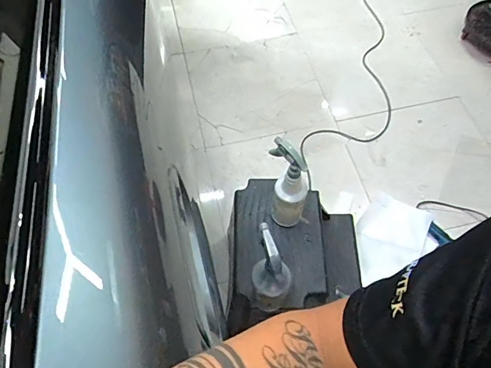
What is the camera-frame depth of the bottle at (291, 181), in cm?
105.0
